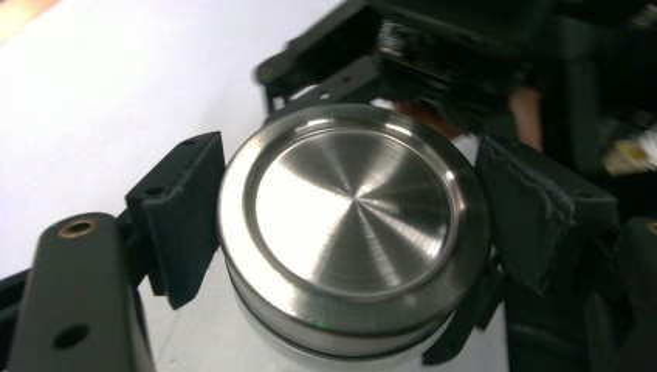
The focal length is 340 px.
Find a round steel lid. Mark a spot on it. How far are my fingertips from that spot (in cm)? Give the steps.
Where the fingertips would meet: at (343, 171), depth ≈ 10.8 cm
Round steel lid: at (354, 216), depth ≈ 8.3 cm
Ahead = object depth − fingertip depth = 8.3 − 10.8 = -2.5 cm
Right of the fingertips ≈ 0.2 cm
Down from the fingertips ≈ 1.2 cm
Straight-line distance = √(ahead² + right² + down²) = √((-2.5)² + 0.2² + 1.2²) = 2.8 cm
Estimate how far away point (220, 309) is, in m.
0.210
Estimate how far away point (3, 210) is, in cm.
24.3
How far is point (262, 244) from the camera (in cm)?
7.8
